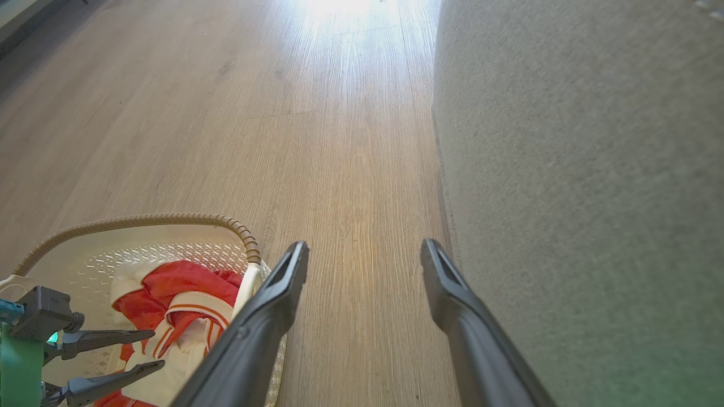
What's the camera's distance to pixel x=385, y=310? Round it.
Approximately 35 centimeters.

How far does the seat at x=594, y=197 lie from the point of view of this shot? Round it.
Looks like 8 centimeters.

what depth is pixel x=329, y=142 at
Round it.
Looks like 53 centimeters.

Which is further into the scene, pixel x=406, y=315 or pixel x=604, y=353?
It's pixel x=406, y=315.

Quick sanity check: pixel x=139, y=190 more than 75 centimeters out from the camera?
no

